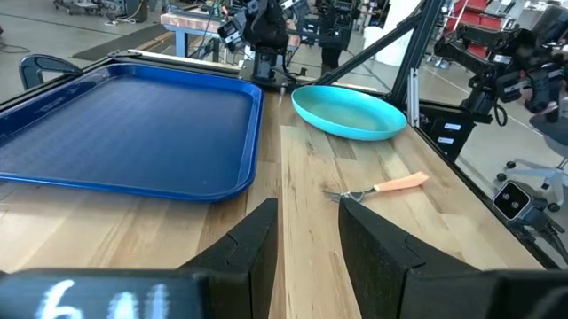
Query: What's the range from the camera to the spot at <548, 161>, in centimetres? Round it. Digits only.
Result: 304
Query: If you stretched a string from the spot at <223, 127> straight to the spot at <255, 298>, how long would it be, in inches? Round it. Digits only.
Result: 19
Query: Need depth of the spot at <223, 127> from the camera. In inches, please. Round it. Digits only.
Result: 20
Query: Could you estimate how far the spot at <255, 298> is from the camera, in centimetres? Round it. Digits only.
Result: 6
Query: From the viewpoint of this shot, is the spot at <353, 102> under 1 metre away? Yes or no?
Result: yes
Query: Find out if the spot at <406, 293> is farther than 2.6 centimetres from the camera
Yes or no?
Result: yes
